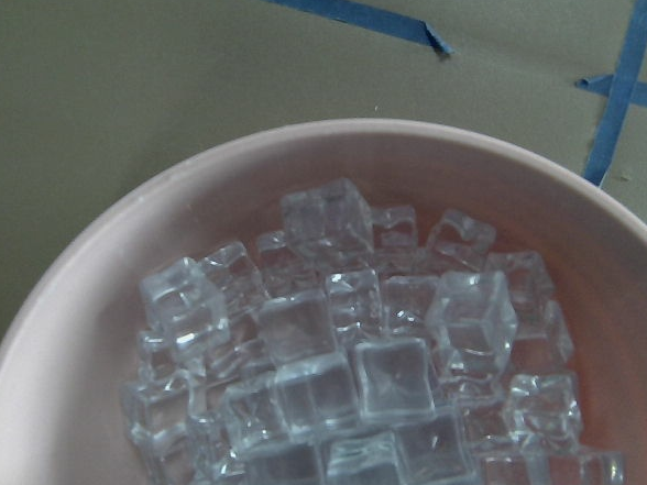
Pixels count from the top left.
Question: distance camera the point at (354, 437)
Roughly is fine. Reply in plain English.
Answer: Depth: 6in.

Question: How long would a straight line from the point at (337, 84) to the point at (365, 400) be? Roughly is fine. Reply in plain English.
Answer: About 5in, straight-line.

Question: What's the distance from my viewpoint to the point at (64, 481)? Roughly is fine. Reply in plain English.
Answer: 6in from the camera.

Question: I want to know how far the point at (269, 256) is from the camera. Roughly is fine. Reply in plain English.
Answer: Close to 7in.

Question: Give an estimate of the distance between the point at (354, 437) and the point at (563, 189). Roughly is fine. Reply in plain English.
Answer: The distance is about 4in.

